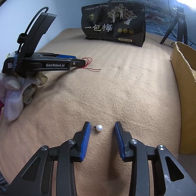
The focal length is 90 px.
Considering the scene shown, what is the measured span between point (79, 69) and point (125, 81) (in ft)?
0.36

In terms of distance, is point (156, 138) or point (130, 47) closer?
point (156, 138)

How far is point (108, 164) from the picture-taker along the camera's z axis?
0.302 feet

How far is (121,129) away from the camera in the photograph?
10.0 centimetres

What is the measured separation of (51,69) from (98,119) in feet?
0.35

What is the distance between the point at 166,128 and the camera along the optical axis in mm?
101

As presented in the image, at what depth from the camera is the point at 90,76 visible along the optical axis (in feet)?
0.60

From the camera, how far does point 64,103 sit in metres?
0.15

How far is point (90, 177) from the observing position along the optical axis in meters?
0.09

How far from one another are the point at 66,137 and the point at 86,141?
0.05 metres

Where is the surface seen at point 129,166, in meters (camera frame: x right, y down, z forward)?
(0.037, 0.083, 0.086)

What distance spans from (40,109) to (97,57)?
0.18m

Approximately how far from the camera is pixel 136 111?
0.13 m

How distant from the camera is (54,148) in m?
0.07

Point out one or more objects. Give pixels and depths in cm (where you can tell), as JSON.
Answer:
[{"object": "little white pearl stud earring", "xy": [99, 127], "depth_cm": 11.6}, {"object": "open brown cardboard box", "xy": [188, 93]}]

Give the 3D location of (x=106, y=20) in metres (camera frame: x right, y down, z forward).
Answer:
(0.026, -0.262, 0.232)

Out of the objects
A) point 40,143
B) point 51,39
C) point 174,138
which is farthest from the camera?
point 51,39

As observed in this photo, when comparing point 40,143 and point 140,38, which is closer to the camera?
point 40,143
